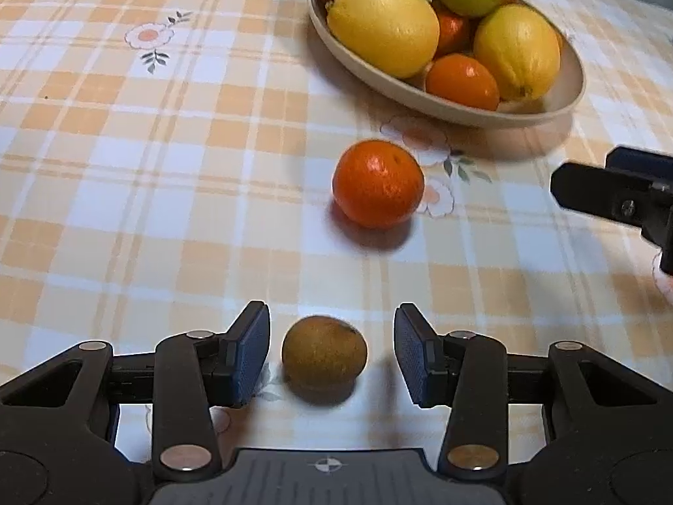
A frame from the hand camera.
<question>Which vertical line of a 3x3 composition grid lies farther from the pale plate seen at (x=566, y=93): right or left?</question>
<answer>Left.</answer>
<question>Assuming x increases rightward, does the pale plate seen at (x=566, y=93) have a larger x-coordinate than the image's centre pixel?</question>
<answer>Yes.</answer>
